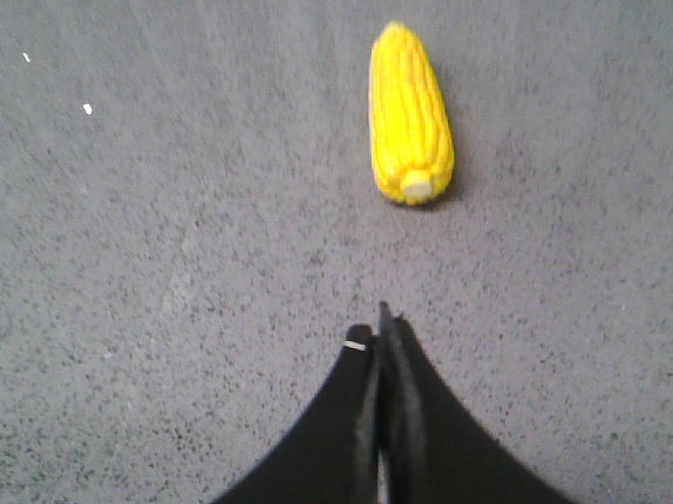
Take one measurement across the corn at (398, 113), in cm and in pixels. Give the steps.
Actual size ≈ 5.0 cm
Edges: (369, 115), (444, 112)
Size in pixels = √((444 − 369)² + (115 − 112)²) = 75 px
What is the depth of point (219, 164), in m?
0.40
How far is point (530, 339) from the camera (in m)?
0.30
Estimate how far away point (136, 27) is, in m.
0.53
